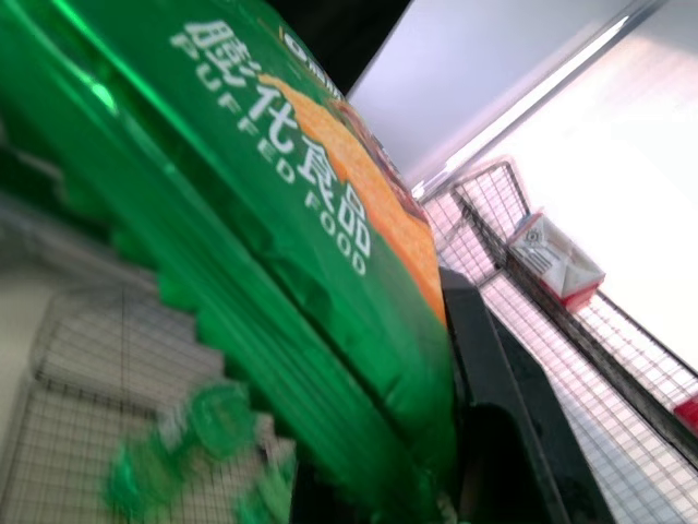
Input: Any idea how far point [163, 174] is from point [216, 31] (centimetres)?
Output: ~2.9cm
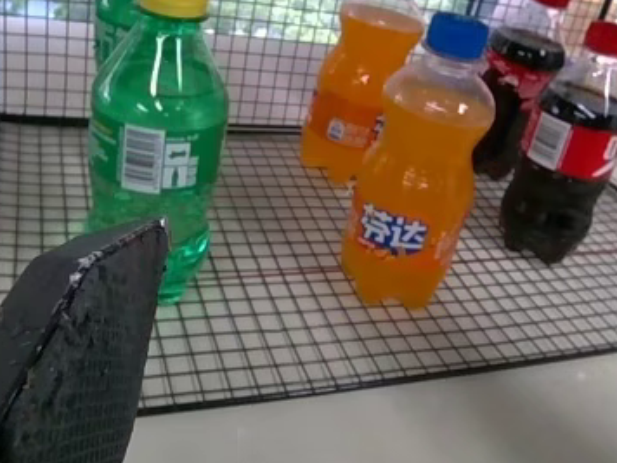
Input: Any idea how far point [16, 181] is from point [432, 290] (centimetres)?
Output: ~24.8cm
